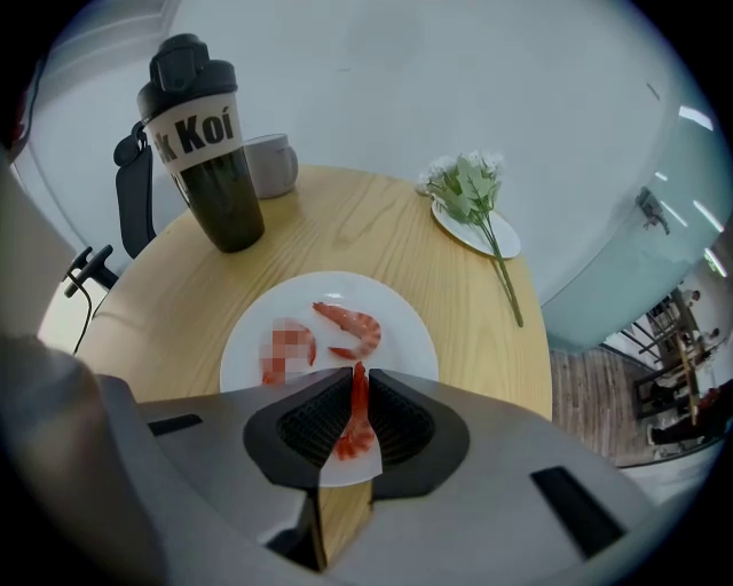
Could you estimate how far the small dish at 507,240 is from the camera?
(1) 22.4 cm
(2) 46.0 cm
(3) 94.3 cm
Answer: 1
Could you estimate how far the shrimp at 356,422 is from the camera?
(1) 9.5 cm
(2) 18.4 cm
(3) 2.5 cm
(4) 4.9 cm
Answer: 1
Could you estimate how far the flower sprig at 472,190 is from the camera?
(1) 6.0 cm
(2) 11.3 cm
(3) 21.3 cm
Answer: 3
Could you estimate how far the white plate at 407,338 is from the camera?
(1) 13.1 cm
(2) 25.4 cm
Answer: 1
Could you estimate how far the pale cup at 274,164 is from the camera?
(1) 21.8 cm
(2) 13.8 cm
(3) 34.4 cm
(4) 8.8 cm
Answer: 1
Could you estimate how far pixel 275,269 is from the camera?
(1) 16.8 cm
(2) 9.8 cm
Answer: 1
